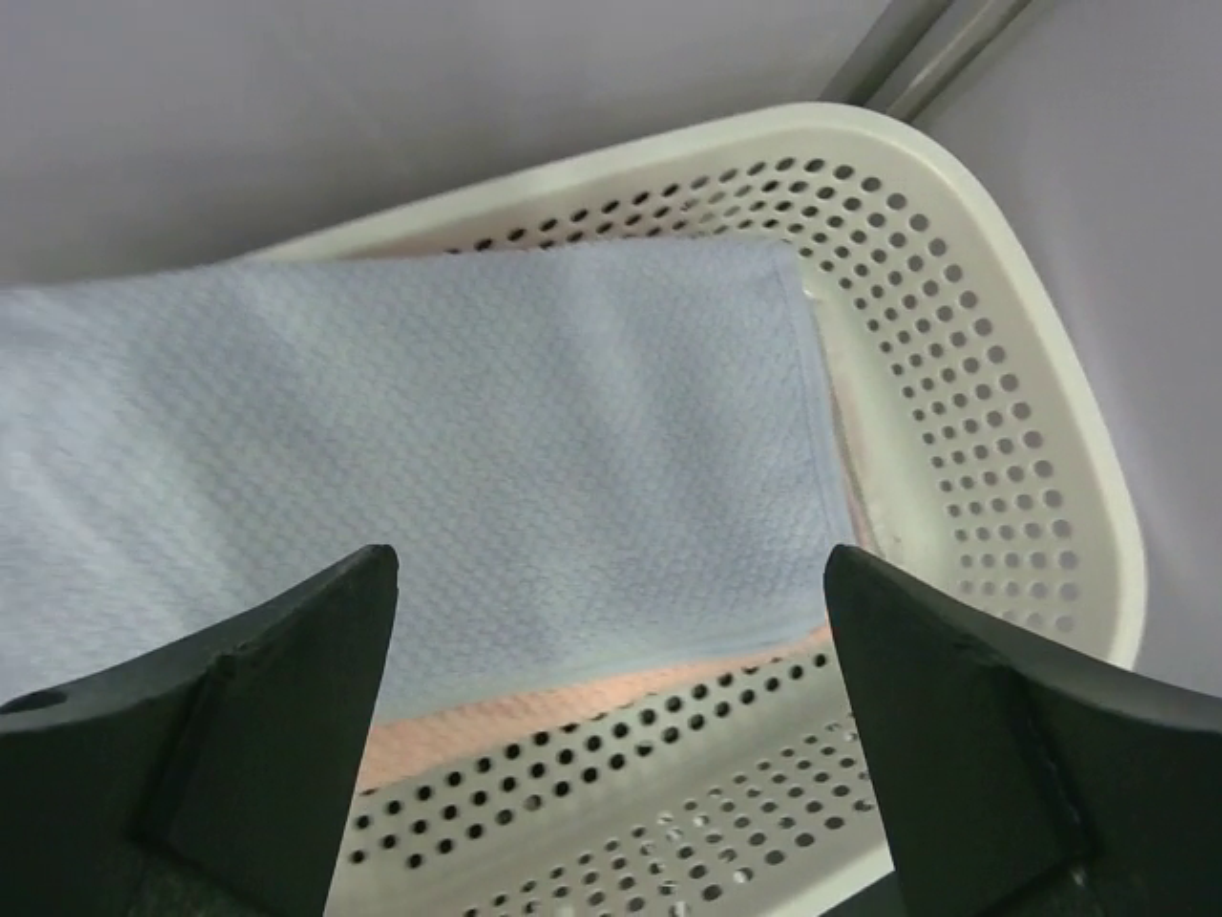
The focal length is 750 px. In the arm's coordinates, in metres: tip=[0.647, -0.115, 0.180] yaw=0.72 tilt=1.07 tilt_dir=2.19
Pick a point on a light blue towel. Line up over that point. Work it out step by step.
Light blue towel: at (583, 438)
Going straight down, the gripper lands at: (571, 579)
Gap right in the image ≈ 0.002 m
Gap up in the image ≈ 0.039 m
Image right, in the arm's axes = (cos(yaw), sin(yaw)) = (cos(0.72), sin(0.72)) = (0.752, 0.659)
Image up, in the arm's axes = (-sin(yaw), cos(yaw)) = (-0.659, 0.752)
Move = gap right × image right + gap up × image up = 0.002 × (0.752, 0.659) + 0.039 × (-0.659, 0.752) = (-0.024, 0.031) m
Target = tip + move = (0.647, -0.115) + (-0.024, 0.031) = (0.623, -0.084) m
Length of the move = √((-0.024)² + 0.031²) = 0.039 m
Lined up before moving (within 0.02 m)? 0.039 ≥ 0.02, so no
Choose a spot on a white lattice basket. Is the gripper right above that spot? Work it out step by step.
White lattice basket: at (715, 797)
Going straight down, the gripper lands at: (571, 579)
Gap right in the image ≈ 0.061 m
Gap up in the image ≈ -0.076 m
Image right, in the arm's axes = (cos(yaw), sin(yaw)) = (cos(0.72), sin(0.72)) = (0.752, 0.659)
Image up, in the arm's axes = (-sin(yaw), cos(yaw)) = (-0.659, 0.752)
Move = gap right × image right + gap up × image up = 0.061 × (0.752, 0.659) + (-0.076) × (-0.659, 0.752) = (0.096, -0.017) m
Target = tip + move = (0.647, -0.115) + (0.096, -0.017) = (0.743, -0.132) m
Length of the move = √(0.096² + (-0.017)²) = 0.097 m
Lined up (within 0.02 m)? 0.097 ≥ 0.02, so no
